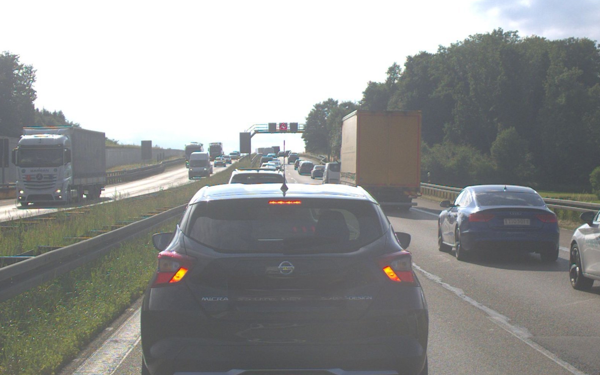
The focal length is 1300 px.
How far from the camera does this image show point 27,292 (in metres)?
11.6

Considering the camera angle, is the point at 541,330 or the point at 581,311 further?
the point at 581,311

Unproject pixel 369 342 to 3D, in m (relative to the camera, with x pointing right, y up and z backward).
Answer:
(0.40, -0.89, -7.47)

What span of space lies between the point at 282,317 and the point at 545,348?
16.0 feet

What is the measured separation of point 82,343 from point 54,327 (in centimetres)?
27

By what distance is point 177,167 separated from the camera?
7504 mm

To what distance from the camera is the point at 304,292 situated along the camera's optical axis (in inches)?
292

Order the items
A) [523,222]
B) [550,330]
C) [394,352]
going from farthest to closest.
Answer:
[523,222] → [550,330] → [394,352]

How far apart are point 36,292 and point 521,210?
12.2 m

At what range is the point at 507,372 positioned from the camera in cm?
1015

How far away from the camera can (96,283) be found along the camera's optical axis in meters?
14.5

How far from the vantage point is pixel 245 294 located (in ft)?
23.5

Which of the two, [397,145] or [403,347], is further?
[397,145]

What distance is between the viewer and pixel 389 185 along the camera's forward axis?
2000 inches

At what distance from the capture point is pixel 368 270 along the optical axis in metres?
7.60

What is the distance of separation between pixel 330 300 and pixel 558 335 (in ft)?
18.2

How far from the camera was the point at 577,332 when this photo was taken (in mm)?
12857

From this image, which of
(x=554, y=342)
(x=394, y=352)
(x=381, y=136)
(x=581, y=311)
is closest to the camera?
(x=394, y=352)

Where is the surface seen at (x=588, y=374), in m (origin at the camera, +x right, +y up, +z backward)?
(2.24, -1.44, -10.05)

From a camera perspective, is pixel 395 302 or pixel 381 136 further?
pixel 381 136

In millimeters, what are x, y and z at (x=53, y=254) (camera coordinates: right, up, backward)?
(-2774, -752, -14637)

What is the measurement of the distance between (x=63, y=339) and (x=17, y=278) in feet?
2.32

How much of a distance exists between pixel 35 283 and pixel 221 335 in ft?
15.7
